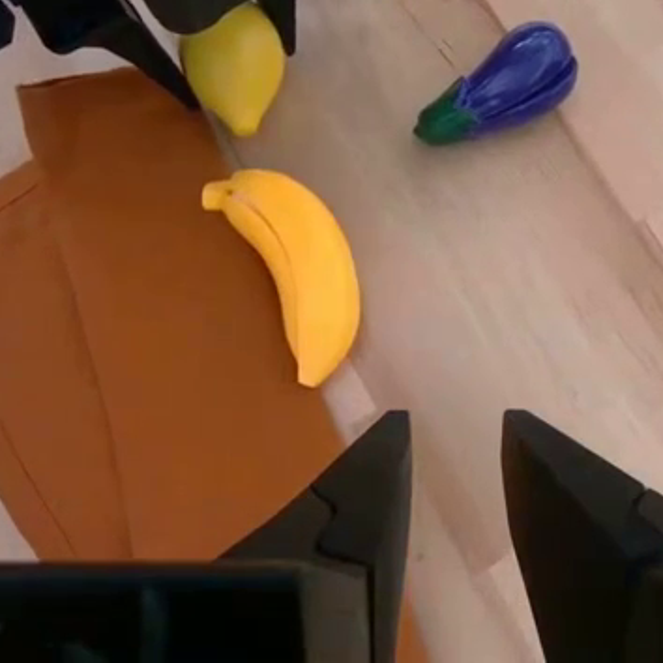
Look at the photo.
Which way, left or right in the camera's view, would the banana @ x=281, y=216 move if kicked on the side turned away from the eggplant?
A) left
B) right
B)
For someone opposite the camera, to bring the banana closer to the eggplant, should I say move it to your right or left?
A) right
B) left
B)
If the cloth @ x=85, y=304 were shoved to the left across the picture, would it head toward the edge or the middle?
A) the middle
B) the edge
B)
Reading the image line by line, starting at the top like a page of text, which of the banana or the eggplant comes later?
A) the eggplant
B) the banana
B)
